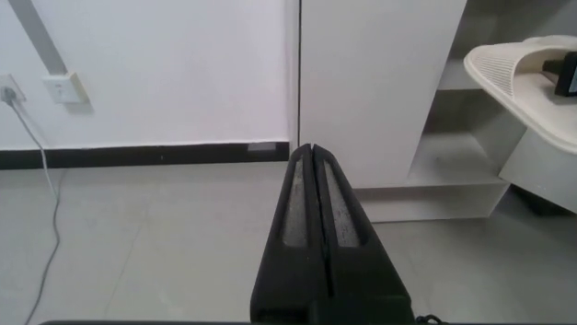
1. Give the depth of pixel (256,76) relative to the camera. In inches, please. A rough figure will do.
27 in
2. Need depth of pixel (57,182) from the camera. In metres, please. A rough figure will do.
0.77 m
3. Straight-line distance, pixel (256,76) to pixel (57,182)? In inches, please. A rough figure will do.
23 in
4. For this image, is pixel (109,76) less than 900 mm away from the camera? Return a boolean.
true
